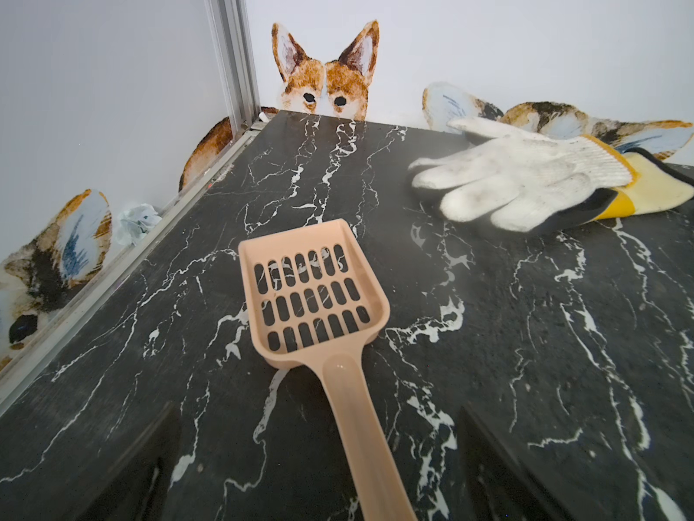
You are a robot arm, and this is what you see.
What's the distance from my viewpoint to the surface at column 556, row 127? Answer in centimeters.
38.4
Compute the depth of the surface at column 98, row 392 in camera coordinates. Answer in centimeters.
16.2
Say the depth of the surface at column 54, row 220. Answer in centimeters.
22.6
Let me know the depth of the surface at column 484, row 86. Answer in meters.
0.373
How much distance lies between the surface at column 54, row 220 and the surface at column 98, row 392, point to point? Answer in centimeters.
16.0
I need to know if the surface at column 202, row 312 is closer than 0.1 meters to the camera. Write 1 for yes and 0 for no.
0
